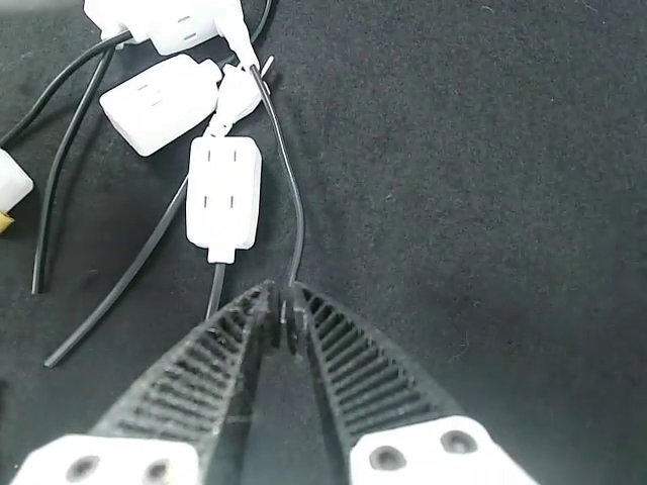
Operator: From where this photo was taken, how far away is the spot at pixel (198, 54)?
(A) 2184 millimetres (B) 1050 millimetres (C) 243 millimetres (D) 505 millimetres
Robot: C
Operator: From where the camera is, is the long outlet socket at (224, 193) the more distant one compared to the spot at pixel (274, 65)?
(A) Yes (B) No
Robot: B
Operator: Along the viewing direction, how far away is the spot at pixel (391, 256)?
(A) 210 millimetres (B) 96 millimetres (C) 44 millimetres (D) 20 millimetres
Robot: A
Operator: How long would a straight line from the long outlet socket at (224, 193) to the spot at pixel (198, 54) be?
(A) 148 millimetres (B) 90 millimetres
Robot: B
